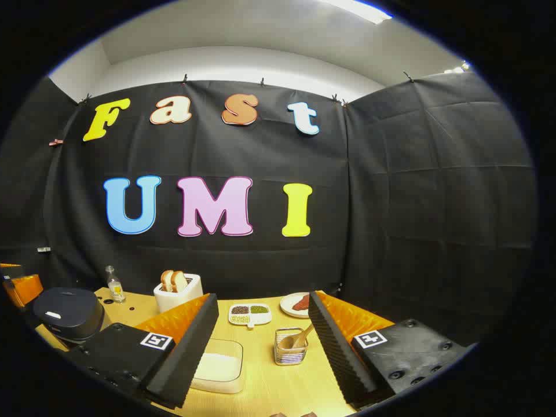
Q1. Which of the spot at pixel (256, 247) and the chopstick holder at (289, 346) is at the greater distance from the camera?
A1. The spot at pixel (256, 247).

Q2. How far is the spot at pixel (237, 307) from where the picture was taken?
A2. 641 millimeters.

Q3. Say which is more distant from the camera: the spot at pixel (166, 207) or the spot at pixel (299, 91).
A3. The spot at pixel (299, 91).

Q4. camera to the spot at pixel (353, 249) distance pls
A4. 1084 millimeters.

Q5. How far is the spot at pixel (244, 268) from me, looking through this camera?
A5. 867 millimeters.

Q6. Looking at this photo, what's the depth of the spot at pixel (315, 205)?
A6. 1089 millimeters.

